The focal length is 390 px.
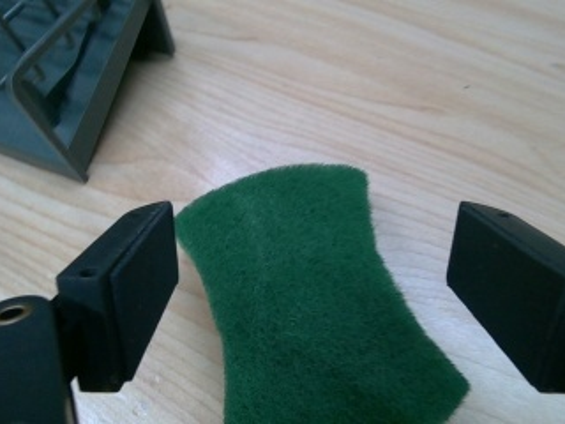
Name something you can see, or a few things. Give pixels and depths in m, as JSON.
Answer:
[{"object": "green sponge", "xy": [318, 299], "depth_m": 0.123}]

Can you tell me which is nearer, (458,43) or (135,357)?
(135,357)

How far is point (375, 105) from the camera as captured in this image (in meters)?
0.197

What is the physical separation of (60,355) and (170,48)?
0.198 m

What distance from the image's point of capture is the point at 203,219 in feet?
0.452

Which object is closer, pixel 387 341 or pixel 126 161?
pixel 387 341

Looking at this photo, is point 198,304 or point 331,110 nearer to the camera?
point 198,304

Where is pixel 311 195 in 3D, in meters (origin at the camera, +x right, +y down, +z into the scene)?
(0.011, -0.006, 0.140)

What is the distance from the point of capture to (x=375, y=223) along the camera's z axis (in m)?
0.167

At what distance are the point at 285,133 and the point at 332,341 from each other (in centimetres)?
10.8

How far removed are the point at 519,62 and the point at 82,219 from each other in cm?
23.8

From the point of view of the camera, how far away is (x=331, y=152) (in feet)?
0.603

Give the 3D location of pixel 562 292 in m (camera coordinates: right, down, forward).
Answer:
(0.047, 0.014, 0.064)

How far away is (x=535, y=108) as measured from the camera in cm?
19.3

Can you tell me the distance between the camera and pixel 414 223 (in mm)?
166

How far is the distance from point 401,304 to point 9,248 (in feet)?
0.535

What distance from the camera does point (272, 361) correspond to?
0.116m

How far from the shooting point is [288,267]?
0.128 meters
